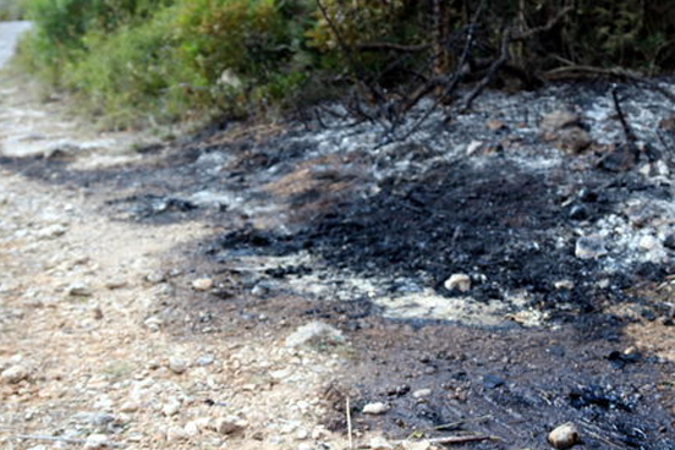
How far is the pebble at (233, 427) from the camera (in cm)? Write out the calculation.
Endpoints: (215, 426), (246, 426)
Actual size ~ 9.4 cm
Size in pixels = 246 - 215 = 31 px
Focal length ~ 740 px
Distance = focal length * actual size / size in pixels = 740 * 9.4 / 31 = 224.4 cm
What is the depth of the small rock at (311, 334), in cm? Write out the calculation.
Endpoints: (284, 340), (345, 337)
Actual size ~ 22.9 cm
Size in pixels = sqrt((345 - 284)**2 + (340 - 337)**2) = 61 px
Distance = focal length * actual size / size in pixels = 740 * 22.9 / 61 = 277.8 cm
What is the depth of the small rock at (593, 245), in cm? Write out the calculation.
Endpoints: (574, 250), (607, 250)
Actual size ~ 15.5 cm
Size in pixels = 607 - 574 = 33 px
Distance = focal length * actual size / size in pixels = 740 * 15.5 / 33 = 347.6 cm
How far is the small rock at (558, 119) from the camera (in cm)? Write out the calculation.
Endpoints: (540, 124), (580, 116)
Actual size ~ 26.8 cm
Size in pixels = sqrt((580 - 540)**2 + (124 - 116)**2) = 41 px
Distance = focal length * actual size / size in pixels = 740 * 26.8 / 41 = 483.7 cm
